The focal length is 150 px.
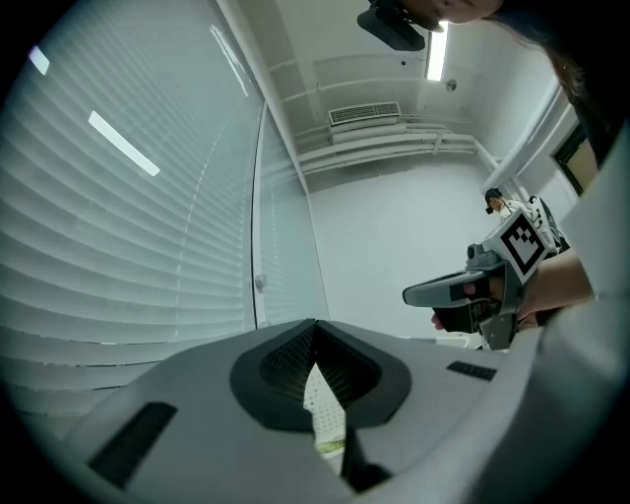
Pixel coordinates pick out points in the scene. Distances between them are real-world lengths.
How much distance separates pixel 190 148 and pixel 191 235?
0.17 metres

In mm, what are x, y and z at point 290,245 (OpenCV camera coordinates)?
(-117, -19, 714)

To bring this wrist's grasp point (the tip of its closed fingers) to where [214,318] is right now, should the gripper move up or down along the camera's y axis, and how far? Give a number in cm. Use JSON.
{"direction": "down", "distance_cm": 5.9}

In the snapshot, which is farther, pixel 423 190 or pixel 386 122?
pixel 423 190

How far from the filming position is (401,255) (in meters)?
1.40

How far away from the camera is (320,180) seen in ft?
6.89

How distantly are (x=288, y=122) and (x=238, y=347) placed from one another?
7.510ft

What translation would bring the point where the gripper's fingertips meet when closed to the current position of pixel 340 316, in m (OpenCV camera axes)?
(0.221, 0.559, 1.164)

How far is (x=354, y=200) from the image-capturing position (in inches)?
71.21

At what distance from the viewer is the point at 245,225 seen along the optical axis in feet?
1.17

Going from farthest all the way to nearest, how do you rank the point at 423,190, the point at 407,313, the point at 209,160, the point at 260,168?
the point at 423,190 > the point at 407,313 > the point at 260,168 > the point at 209,160

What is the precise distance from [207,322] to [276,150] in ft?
3.18

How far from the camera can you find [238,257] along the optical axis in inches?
12.12

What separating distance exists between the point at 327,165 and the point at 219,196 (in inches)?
72.41

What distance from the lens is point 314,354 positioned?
102mm

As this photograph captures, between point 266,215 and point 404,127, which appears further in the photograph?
point 404,127

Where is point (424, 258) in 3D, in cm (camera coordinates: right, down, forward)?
(113.8, 9.3, 133.4)

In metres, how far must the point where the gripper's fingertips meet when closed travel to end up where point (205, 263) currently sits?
0.22

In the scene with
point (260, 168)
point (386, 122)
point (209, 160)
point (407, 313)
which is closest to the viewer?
point (209, 160)

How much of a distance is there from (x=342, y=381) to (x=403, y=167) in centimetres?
265.5

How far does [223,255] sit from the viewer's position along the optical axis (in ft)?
0.86

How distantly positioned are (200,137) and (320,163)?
1.75 meters

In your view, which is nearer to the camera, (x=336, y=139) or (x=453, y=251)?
(x=453, y=251)

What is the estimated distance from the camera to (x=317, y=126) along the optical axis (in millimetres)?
1686

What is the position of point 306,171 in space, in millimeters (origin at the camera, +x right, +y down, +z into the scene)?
(-107, -1011, 1797)

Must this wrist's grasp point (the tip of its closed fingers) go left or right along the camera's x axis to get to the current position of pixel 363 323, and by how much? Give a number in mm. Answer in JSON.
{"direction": "right", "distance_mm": 433}

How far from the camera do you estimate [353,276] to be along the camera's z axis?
1402 mm
